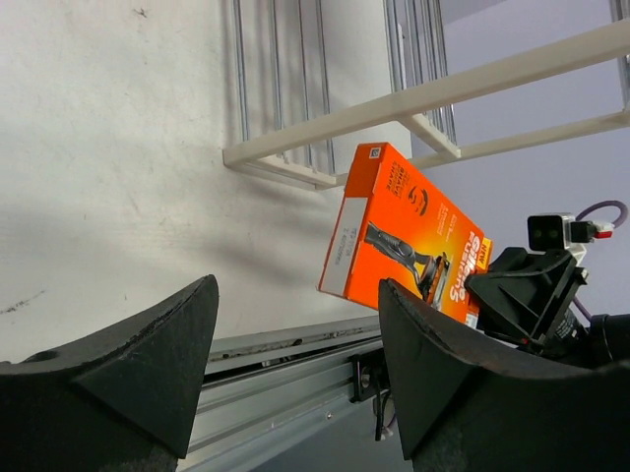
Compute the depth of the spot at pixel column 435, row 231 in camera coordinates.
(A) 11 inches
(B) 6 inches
A
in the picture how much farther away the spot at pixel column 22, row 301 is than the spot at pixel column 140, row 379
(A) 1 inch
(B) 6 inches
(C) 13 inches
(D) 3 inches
B
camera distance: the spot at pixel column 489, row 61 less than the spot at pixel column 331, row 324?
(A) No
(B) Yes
A
